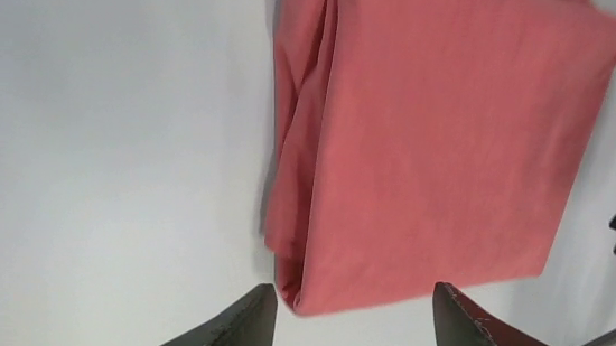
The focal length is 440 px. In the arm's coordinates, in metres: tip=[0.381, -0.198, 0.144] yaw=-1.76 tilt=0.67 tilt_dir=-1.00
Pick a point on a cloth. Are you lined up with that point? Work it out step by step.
Cloth: pixel (441, 92)
Spot straight below the gripper: (236, 182)
Gap right in the picture ≈ 0.132 m
Gap up in the picture ≈ 0.045 m
Picture right, in the arm's axes = (cos(yaw), sin(yaw)) = (cos(-1.76), sin(-1.76)) = (-0.188, -0.982)
Picture up, in the arm's axes = (-sin(yaw), cos(yaw)) = (0.982, -0.188)
Move = gap right × picture right + gap up × picture up = 0.132 × (-0.188, -0.982) + 0.045 × (0.982, -0.188) = (0.019, -0.138) m
Goal = tip + move = (0.381, -0.198) + (0.019, -0.138) = (0.400, -0.336) m
Distance to move = √(0.019² + (-0.138)²) = 0.139 m
Lined up (within 0.02 m)? 0.139 ≥ 0.02, so no
